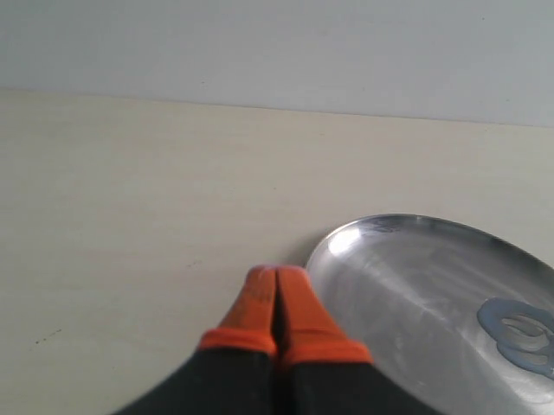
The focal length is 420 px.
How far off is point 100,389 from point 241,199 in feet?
0.78

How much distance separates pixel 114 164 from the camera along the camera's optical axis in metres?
0.50

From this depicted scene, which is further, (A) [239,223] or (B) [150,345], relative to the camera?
(A) [239,223]

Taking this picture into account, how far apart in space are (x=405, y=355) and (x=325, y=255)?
0.11 metres

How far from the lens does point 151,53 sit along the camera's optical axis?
616mm

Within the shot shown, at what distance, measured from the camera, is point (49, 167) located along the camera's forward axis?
1.579ft

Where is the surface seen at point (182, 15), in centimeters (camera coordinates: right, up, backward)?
(-12.8, 23.8, -58.9)

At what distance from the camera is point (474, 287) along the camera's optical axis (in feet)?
1.29

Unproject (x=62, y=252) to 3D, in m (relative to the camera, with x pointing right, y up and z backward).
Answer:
(-0.185, -0.055, -0.375)

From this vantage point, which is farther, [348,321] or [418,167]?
[418,167]

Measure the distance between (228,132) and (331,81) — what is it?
189 mm

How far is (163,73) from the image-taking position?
0.64 meters

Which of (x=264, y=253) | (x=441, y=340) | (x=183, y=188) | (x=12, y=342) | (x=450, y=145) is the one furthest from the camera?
(x=450, y=145)

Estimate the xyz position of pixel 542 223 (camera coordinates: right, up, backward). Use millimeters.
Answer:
(306, -40, -493)

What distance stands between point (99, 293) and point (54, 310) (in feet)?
0.11

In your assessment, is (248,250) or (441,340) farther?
(248,250)

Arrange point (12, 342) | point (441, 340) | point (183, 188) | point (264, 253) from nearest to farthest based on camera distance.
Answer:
point (12, 342) < point (441, 340) < point (264, 253) < point (183, 188)

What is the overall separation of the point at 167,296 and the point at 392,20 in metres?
0.50

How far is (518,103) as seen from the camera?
72.0cm

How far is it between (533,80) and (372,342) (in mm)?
584

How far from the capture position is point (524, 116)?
735mm

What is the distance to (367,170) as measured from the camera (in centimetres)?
55.3

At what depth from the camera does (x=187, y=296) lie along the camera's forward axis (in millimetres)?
348
